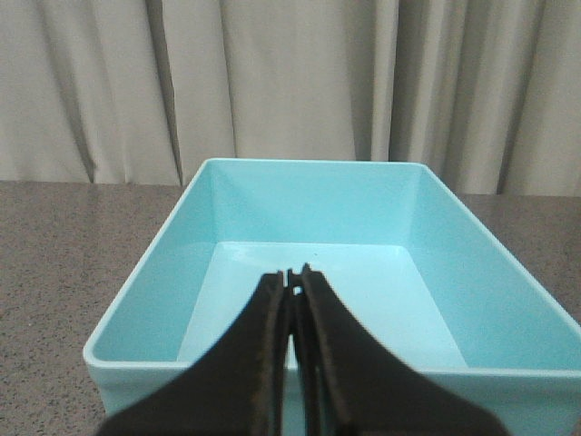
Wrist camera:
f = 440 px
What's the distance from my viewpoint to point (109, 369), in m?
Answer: 0.194 m
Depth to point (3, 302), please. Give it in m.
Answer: 0.408 m
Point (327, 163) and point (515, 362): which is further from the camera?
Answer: Point (327, 163)
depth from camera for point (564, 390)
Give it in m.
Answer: 0.198 m
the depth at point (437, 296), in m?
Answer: 0.408 m
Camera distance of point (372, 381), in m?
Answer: 0.068 m
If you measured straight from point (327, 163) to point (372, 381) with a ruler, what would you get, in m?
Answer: 0.423 m
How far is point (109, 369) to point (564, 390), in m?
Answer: 0.199 m
